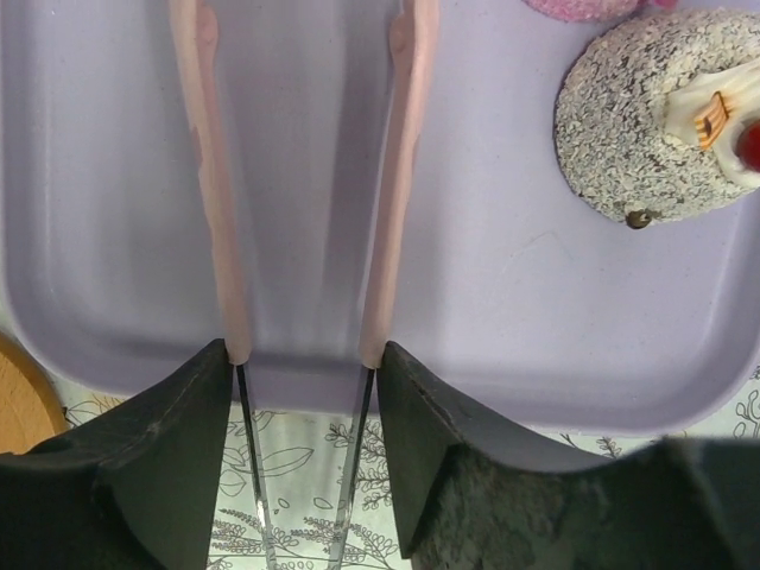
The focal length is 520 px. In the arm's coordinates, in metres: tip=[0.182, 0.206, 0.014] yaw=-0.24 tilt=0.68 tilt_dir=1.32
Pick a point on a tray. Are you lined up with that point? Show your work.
Tray: at (512, 309)
Going straight down, the gripper lands at: (304, 344)
Offset right in the image ≈ 0.063 m
Offset up in the image ≈ 0.010 m
Image right, in the arm's axes = (cos(yaw), sin(yaw)) = (cos(-0.24), sin(-0.24)) = (0.971, -0.238)
Image up, in the arm's axes = (-sin(yaw), cos(yaw)) = (0.238, 0.971)
Move = offset right * image right + offset up * image up = 0.063 * (0.971, -0.238) + 0.010 * (0.238, 0.971) = (0.064, -0.005) m
New position = tip + move = (0.182, 0.206) + (0.064, -0.005) = (0.246, 0.201) m
Length of the move = sqrt(0.064^2 + (-0.005)^2) = 0.064 m
Lined up (within 0.02 m)? 0.064 >= 0.02, so no
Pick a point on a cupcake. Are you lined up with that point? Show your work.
Cupcake: at (678, 119)
Going straight down, the gripper lands at: (304, 344)
Offset right in the image ≈ 0.086 m
Offset up in the image ≈ 0.062 m
Image right, in the arm's axes = (cos(yaw), sin(yaw)) = (cos(-0.24), sin(-0.24)) = (0.971, -0.238)
Image up, in the arm's axes = (-sin(yaw), cos(yaw)) = (0.238, 0.971)
Move = offset right * image right + offset up * image up = 0.086 * (0.971, -0.238) + 0.062 * (0.238, 0.971) = (0.098, 0.040) m
New position = tip + move = (0.182, 0.206) + (0.098, 0.040) = (0.280, 0.246) m
Length of the move = sqrt(0.098^2 + 0.040^2) = 0.106 m
Lined up (within 0.02 m)? 0.106 >= 0.02, so no
